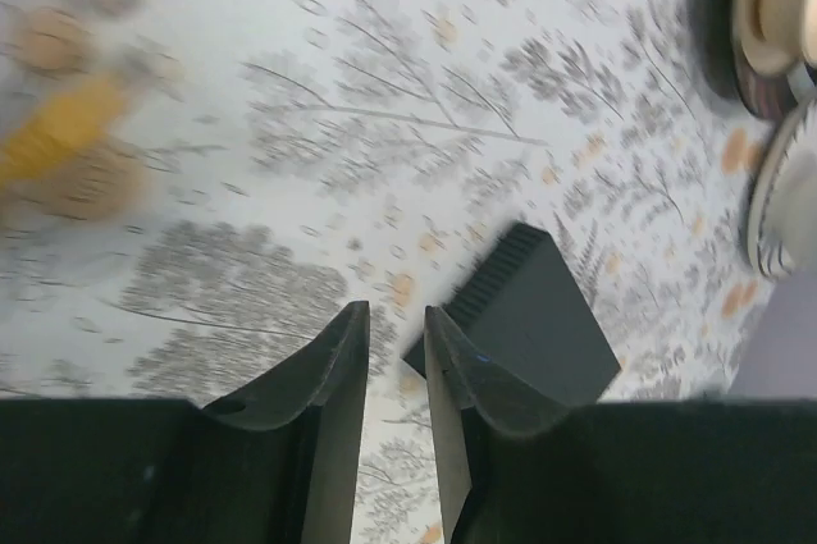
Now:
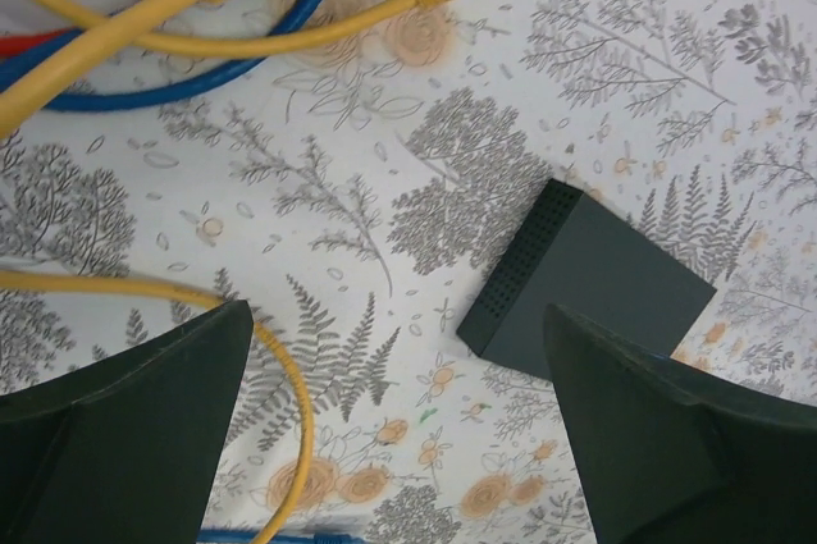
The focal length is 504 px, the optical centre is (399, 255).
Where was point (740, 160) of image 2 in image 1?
[571, 194]
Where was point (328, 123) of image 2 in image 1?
out of view
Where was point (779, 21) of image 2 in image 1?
[571, 48]
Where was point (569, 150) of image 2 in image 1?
[354, 247]
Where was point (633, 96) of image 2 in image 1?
[419, 169]
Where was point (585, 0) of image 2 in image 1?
[317, 83]
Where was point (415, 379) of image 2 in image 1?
hidden
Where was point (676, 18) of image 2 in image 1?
[447, 75]
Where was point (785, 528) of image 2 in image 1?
on the gripper
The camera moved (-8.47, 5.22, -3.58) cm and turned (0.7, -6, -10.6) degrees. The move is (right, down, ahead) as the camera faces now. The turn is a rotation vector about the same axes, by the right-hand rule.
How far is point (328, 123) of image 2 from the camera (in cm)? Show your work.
Same point in image 1: out of view, so can't triangulate
Depth: about 20.3 cm
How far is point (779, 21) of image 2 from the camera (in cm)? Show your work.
Same point in image 1: (571, 48)
Lens distortion: small
Without the rotation = (571, 48) rotated by (-0.7, 6, 10.6) degrees = (668, 87)
Disparity in x = 668 - 779 = -111 px
Pixels from centre = 668 - 399 = 269 px
Depth = (focal length * move right - pixels from centre * move ahead) / disparity = (504 * (-8.47) - 269 * (-3.58)) / (-111) = (-4268.88 - (-963.02)) / (-111) = -3305.86 / (-111) = 29.8 cm
